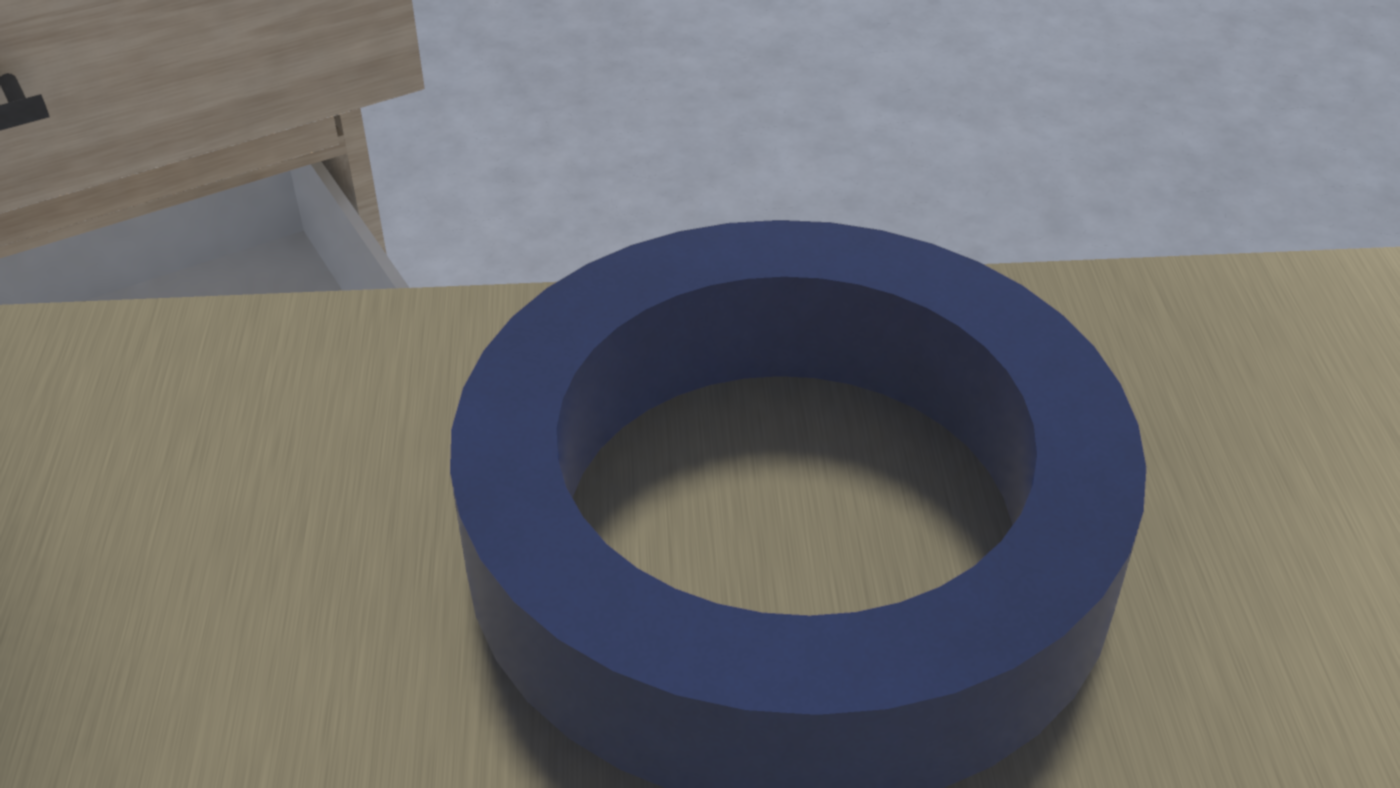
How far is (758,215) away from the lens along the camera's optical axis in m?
1.781

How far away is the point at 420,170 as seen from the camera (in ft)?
6.064

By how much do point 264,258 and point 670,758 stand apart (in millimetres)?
1056

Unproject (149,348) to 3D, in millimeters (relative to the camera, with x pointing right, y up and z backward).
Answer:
(-106, 9, -293)

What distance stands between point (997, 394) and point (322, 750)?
4.83 inches

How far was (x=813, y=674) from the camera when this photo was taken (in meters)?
0.208

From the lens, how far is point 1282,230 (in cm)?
175.9

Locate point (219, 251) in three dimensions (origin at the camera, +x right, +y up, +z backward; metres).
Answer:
(-0.378, 0.112, -1.202)

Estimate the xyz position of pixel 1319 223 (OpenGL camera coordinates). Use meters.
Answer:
(0.718, 0.198, -1.769)

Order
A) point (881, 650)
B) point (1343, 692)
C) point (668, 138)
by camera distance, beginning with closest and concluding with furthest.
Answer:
point (881, 650) → point (1343, 692) → point (668, 138)

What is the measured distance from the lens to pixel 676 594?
0.218 meters

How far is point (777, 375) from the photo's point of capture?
0.287 m

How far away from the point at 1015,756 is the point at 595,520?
80 mm

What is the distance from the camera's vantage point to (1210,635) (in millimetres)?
243

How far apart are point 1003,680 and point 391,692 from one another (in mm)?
93

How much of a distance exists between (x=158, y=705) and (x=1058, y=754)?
136 millimetres

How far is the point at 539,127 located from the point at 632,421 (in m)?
1.683

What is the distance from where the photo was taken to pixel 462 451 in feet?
0.784

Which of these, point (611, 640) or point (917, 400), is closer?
point (611, 640)

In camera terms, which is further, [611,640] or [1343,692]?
[1343,692]

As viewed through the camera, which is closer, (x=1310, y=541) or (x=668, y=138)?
(x=1310, y=541)

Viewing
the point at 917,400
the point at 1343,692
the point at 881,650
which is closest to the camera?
the point at 881,650

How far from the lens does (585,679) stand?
214 mm
